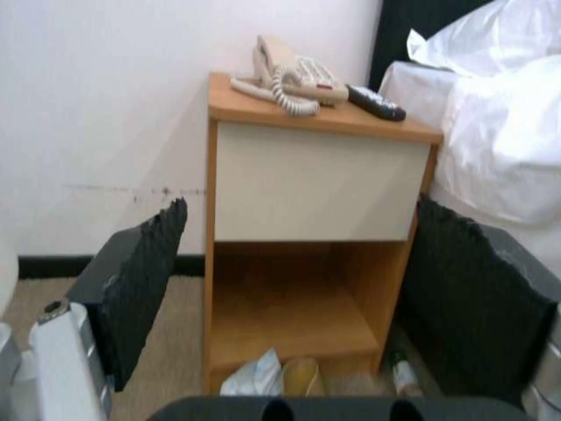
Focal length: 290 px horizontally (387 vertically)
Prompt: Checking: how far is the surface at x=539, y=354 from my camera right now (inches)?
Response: 3

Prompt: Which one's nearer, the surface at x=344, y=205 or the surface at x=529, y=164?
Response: surface at x=529, y=164

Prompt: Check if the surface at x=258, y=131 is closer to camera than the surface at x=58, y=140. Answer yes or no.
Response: Yes.

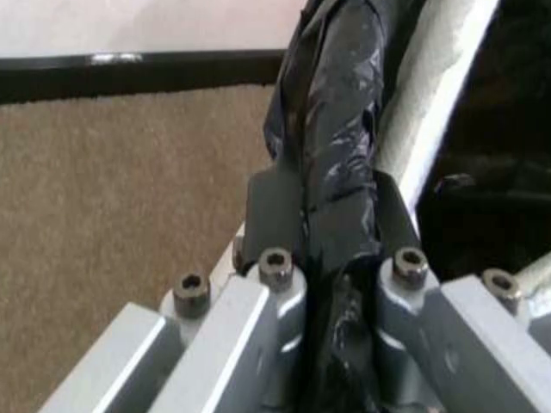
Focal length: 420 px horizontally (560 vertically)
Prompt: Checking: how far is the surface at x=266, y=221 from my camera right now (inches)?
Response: 4

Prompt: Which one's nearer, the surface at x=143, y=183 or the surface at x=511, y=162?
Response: surface at x=511, y=162

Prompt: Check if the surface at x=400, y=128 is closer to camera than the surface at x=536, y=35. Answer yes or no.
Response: Yes.

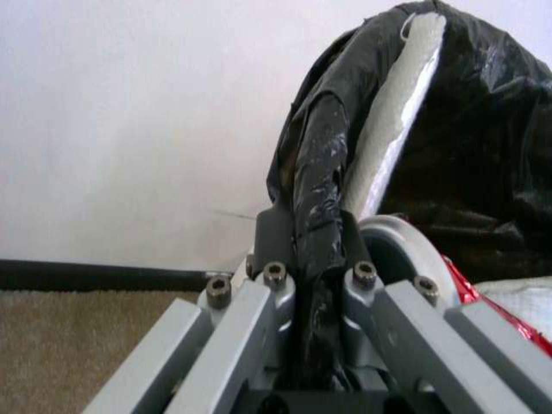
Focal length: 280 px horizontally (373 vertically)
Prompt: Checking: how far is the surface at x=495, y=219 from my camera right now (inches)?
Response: 8

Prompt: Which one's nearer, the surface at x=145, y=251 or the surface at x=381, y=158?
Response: surface at x=381, y=158

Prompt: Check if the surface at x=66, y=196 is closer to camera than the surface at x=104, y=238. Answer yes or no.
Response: Yes.

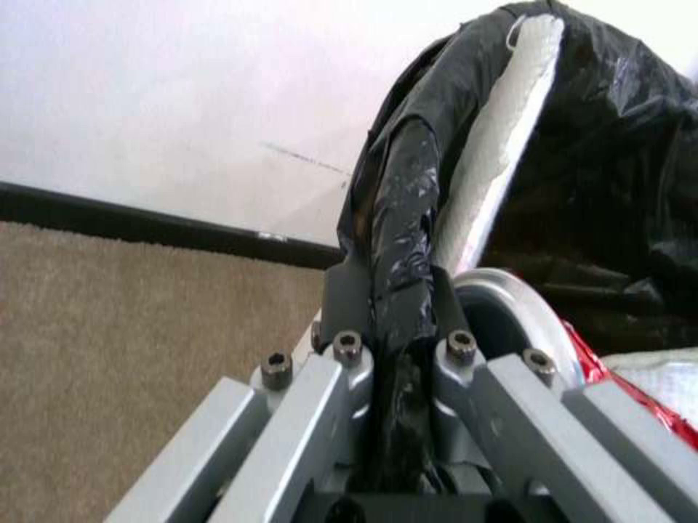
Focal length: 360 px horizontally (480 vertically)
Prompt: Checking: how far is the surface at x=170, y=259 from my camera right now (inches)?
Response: 22

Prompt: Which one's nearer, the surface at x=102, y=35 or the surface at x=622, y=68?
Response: surface at x=622, y=68

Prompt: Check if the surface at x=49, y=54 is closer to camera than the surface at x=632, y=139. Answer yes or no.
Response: No.

